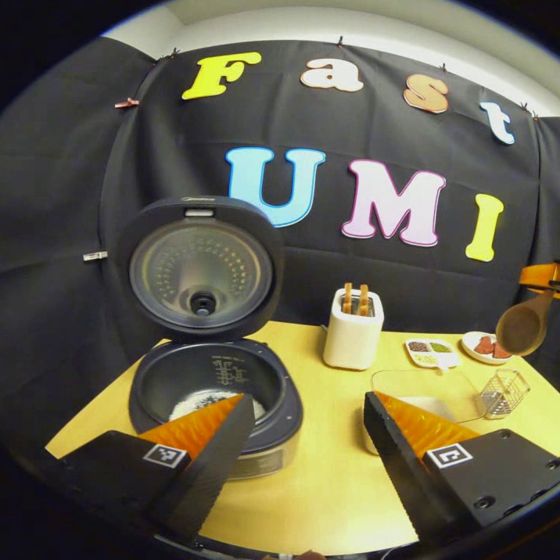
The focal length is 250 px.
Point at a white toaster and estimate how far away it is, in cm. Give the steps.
Location: (353, 337)
Opposite edges: (328, 322), (380, 332)
Size in the image = sqrt((380 - 328)^2 + (332 - 322)^2) = 53 px
Actual size: about 11.9 cm
Distance from the camera = focal length * actual size / size in the image = 250 * 11.9 / 53 = 56.1 cm
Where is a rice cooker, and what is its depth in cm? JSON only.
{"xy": [216, 388], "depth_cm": 40.0}
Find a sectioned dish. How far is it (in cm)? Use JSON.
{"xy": [431, 353], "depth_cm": 64.7}
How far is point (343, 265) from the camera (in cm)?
83.7
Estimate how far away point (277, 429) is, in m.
0.235
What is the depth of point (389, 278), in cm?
85.5
